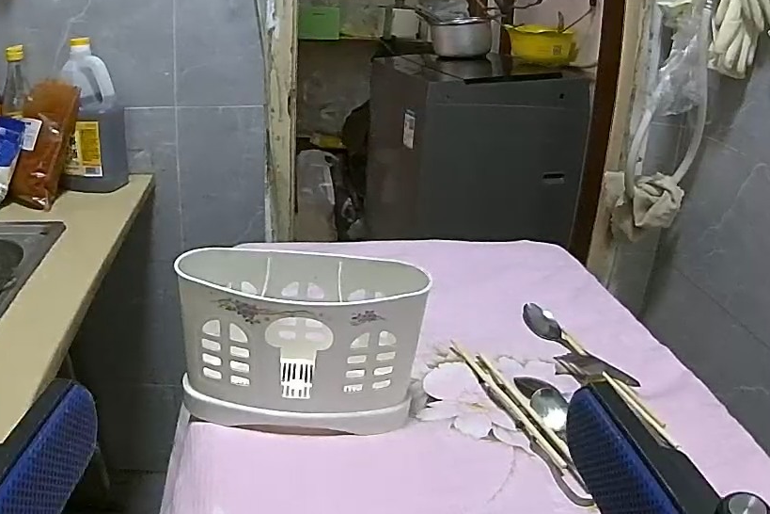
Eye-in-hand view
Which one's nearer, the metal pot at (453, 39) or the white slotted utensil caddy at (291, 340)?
the white slotted utensil caddy
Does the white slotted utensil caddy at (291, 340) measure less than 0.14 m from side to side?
no
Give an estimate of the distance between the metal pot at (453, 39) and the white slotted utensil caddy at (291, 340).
1.459 m
